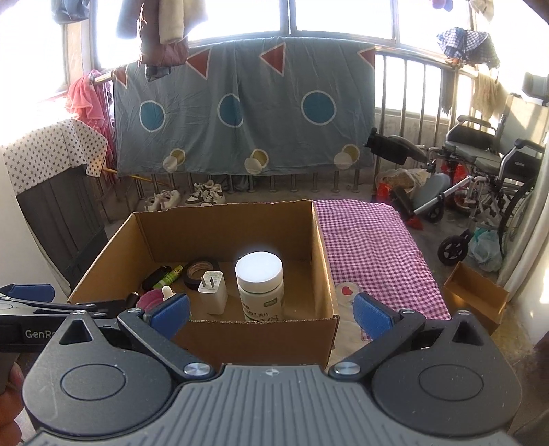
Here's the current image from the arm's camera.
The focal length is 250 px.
> which of the spot at [387, 318] and the spot at [158, 201] does the camera see from farther away
The spot at [158, 201].
> Between the spot at [120, 295] and the spot at [84, 291], how far is it?
0.3 ft.
> How far back from the spot at [84, 291] is the spot at [222, 82] along the optical axis?
3.4 ft.
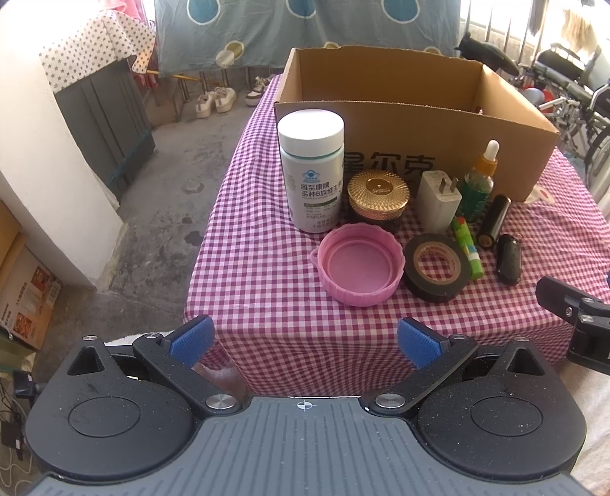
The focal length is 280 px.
> which of the spot at [490, 45] and the spot at [360, 178] does the camera see from farther away
The spot at [490, 45].
> Between the spot at [311, 175] and the spot at [501, 271], how far is it?
0.6 ft.
